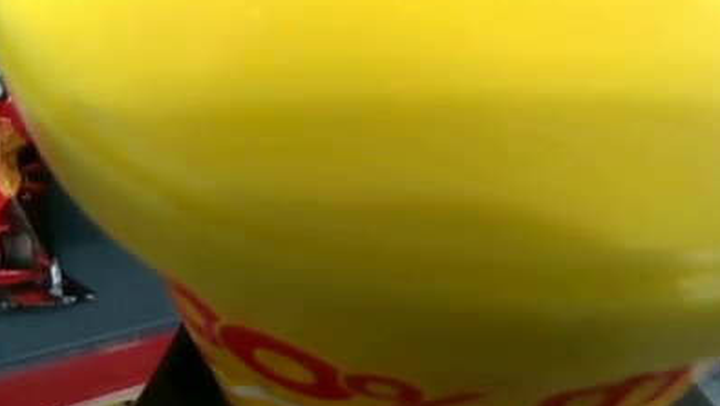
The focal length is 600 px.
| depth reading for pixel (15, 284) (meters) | 0.405 |
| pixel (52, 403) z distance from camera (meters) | 0.413 |
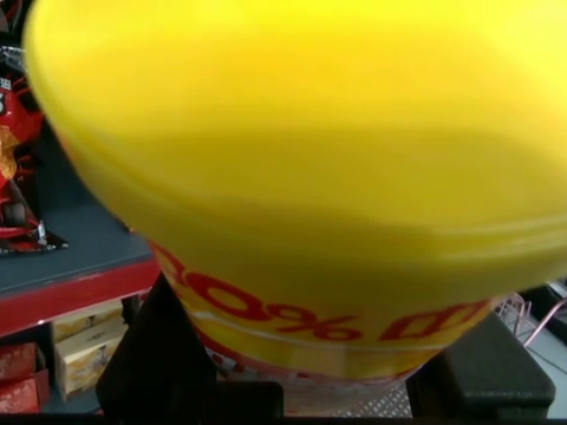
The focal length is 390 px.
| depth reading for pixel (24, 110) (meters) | 0.386 |
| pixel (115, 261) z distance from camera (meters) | 0.457 |
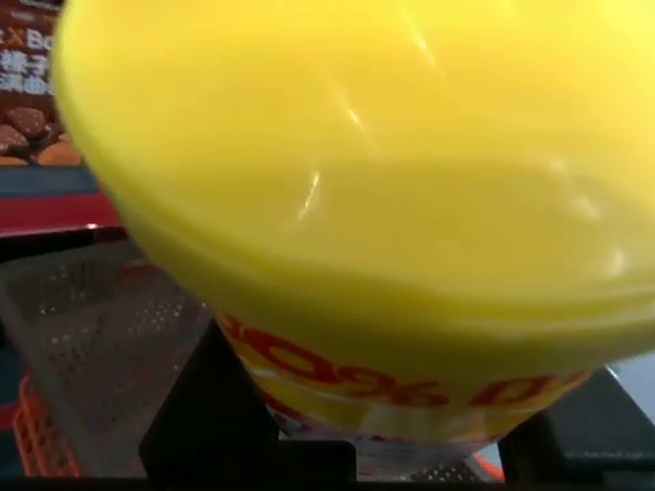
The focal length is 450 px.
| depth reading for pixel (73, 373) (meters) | 0.500 |
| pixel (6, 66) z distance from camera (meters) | 0.431 |
